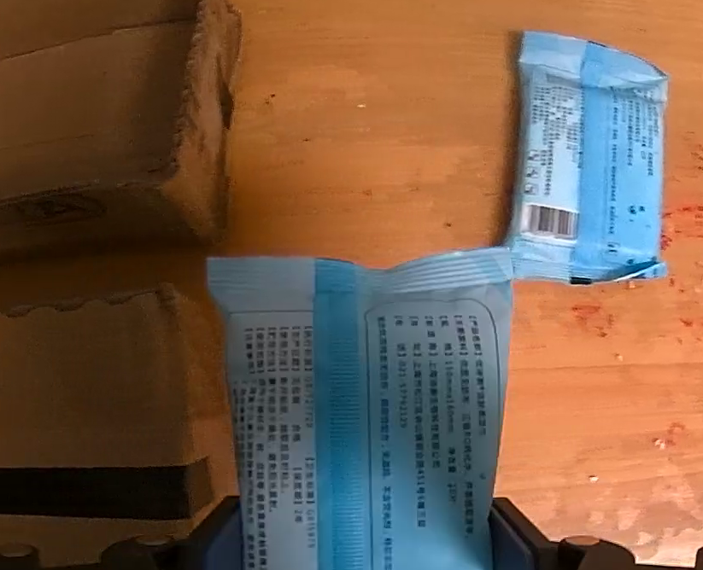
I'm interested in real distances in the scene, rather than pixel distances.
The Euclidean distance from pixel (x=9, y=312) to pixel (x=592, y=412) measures 24.7 cm.
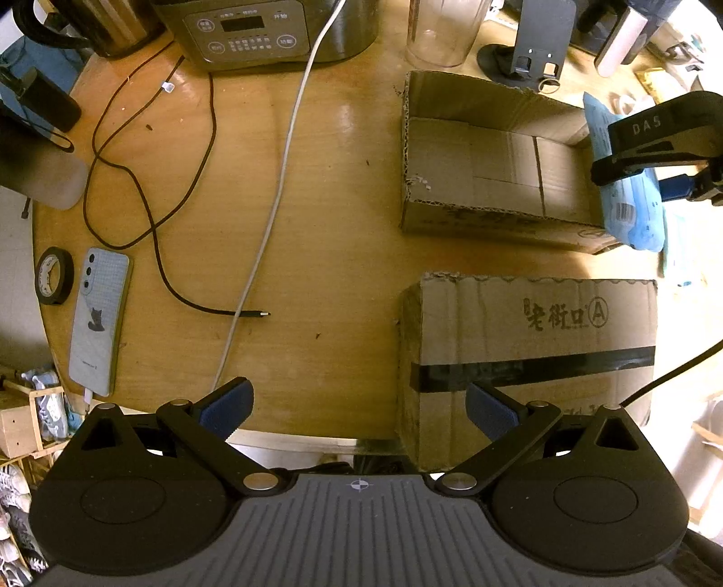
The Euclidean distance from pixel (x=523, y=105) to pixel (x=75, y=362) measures 55.7 cm.
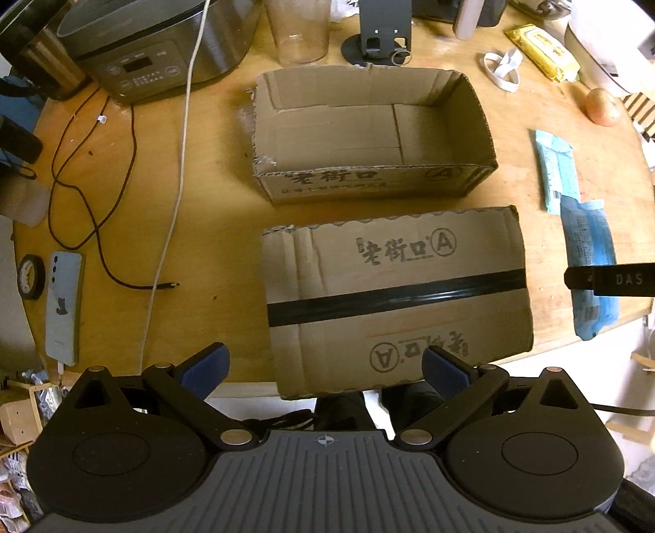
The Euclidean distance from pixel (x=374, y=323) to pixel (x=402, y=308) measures 2.4 cm.
